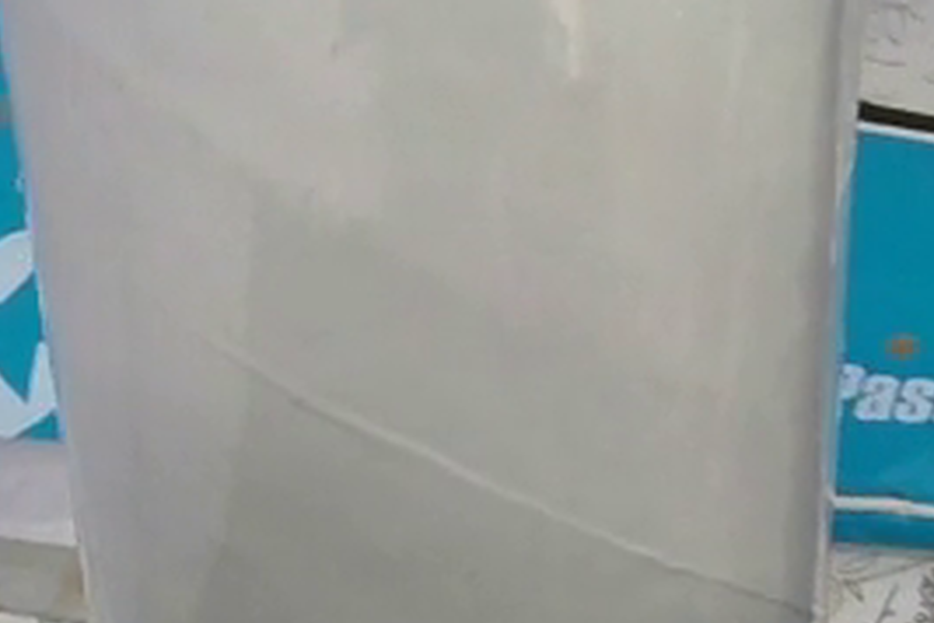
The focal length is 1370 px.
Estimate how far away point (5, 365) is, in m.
0.484
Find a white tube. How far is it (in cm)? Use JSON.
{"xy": [453, 348], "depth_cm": 7.8}
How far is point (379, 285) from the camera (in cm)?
7.7
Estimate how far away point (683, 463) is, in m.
0.084
